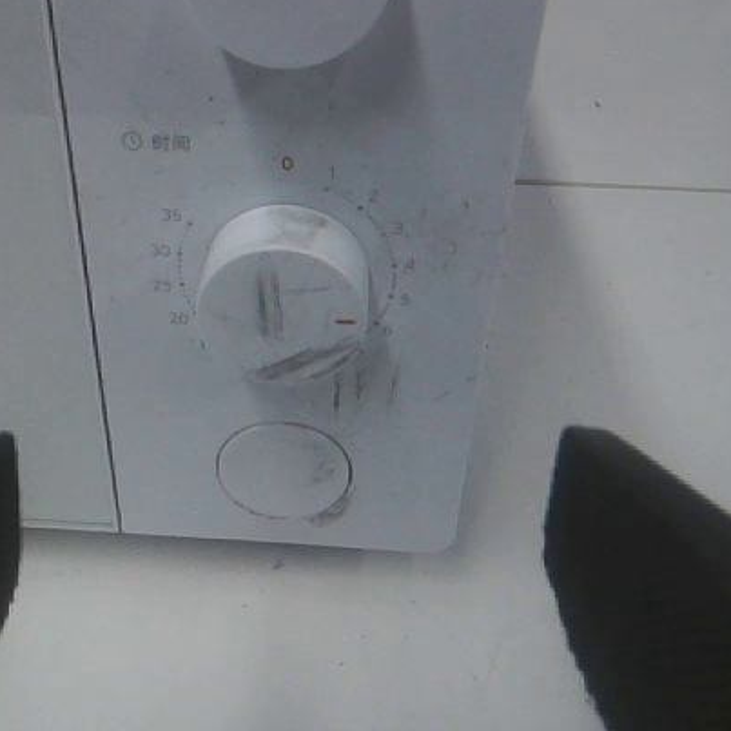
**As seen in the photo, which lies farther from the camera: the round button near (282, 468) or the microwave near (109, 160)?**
The round button

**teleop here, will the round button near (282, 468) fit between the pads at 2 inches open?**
Yes

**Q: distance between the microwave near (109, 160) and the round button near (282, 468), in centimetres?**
9.6 centimetres

